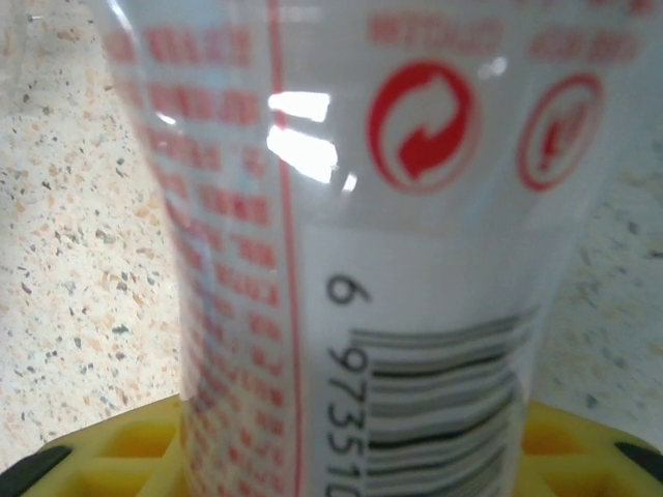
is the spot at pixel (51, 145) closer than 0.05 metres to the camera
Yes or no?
no

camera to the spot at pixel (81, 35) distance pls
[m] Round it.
About 0.10 metres from the camera.

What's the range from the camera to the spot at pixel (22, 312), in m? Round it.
Close to 0.13 metres.

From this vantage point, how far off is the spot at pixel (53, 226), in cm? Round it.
Its depth is about 11 centimetres.

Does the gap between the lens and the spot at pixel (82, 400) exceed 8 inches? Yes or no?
no

